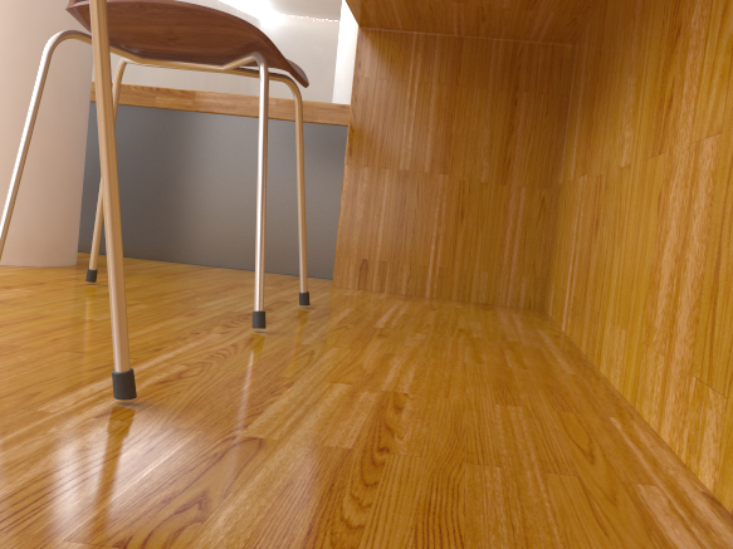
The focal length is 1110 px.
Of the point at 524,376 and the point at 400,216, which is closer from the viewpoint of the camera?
the point at 524,376

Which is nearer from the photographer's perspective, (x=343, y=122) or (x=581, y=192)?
(x=581, y=192)

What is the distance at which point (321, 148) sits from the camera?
2620mm

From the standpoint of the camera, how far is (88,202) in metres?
2.68

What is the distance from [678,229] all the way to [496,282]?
1.37m

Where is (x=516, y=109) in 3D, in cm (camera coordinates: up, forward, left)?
(34, 233, -31)

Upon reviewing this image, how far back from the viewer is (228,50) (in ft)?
5.03

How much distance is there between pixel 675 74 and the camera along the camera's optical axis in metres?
1.08

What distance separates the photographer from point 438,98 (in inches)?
92.3

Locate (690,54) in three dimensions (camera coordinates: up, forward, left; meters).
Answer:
(0.20, 1.01, -0.29)

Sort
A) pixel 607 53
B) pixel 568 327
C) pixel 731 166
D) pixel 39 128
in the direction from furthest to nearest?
pixel 39 128 → pixel 568 327 → pixel 607 53 → pixel 731 166

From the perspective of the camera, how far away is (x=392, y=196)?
2.36 metres

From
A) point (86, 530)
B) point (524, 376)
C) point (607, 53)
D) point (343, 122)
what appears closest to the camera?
point (86, 530)

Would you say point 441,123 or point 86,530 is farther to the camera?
point 441,123

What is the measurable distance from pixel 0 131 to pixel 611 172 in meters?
1.14

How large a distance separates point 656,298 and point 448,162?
133 cm

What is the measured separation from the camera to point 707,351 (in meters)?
0.82

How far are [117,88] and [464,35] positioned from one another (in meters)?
0.84

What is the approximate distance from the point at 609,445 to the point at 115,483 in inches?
16.9

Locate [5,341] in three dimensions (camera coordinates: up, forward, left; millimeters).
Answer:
(-67, 1115, 362)

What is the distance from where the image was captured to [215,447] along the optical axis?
74cm

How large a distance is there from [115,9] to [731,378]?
99 cm

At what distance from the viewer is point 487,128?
7.67 ft
